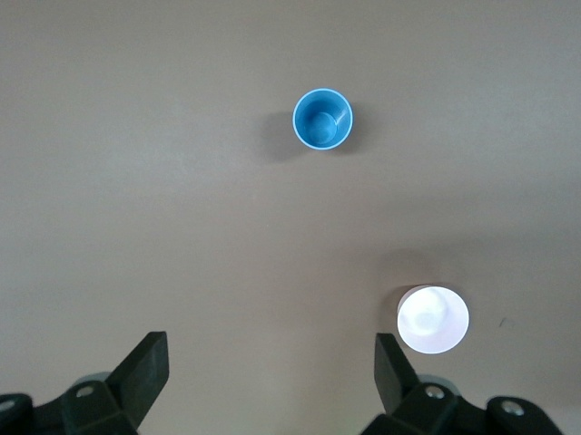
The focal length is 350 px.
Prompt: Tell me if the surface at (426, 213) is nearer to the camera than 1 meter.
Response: Yes

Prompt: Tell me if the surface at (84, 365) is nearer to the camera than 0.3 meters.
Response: No

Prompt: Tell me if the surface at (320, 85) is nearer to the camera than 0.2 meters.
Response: No

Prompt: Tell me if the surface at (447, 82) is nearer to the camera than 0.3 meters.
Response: No

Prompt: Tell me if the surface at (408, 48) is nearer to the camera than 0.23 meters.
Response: No

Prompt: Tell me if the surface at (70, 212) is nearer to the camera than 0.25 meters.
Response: No

